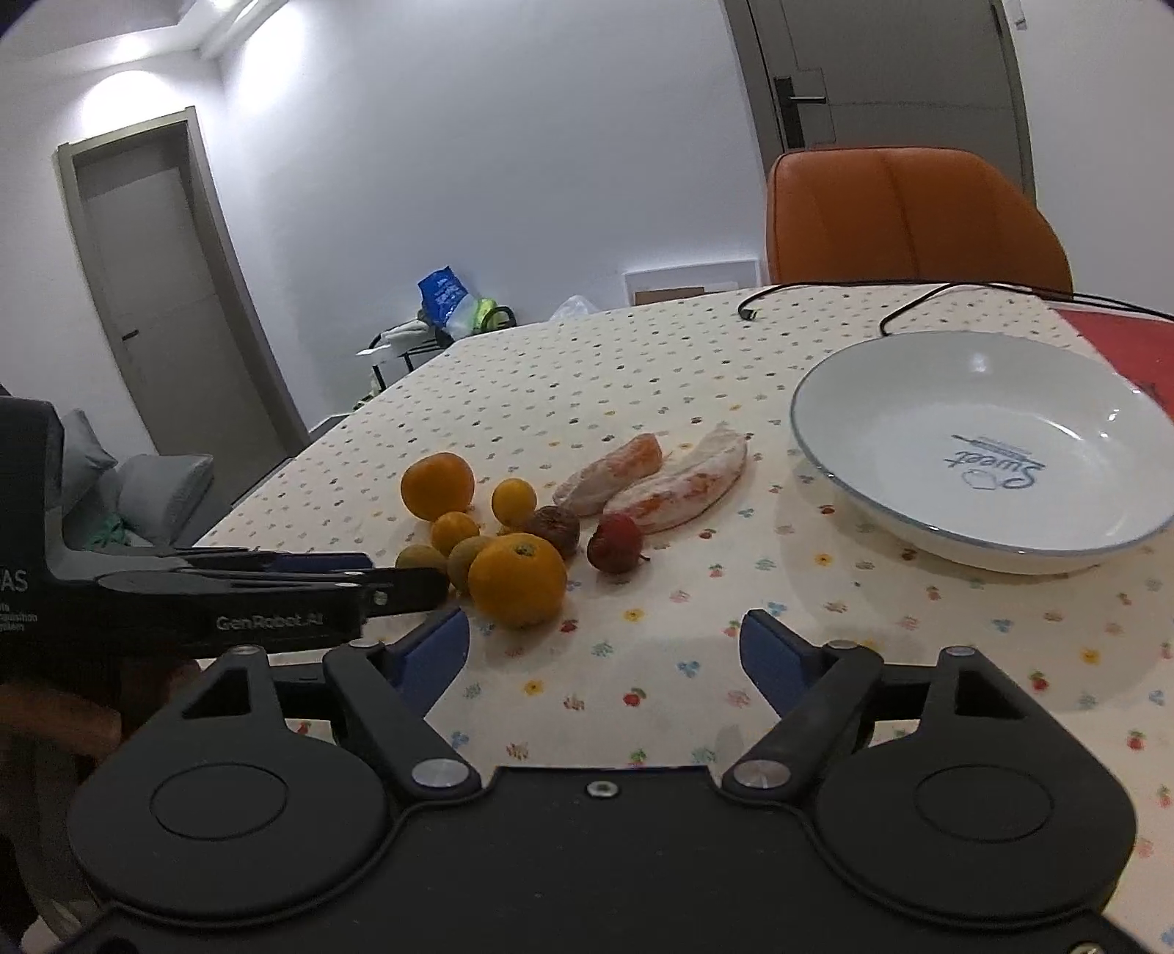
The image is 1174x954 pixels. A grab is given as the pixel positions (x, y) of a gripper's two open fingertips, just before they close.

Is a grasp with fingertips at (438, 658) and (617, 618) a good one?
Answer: No

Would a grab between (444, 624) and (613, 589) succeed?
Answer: Yes

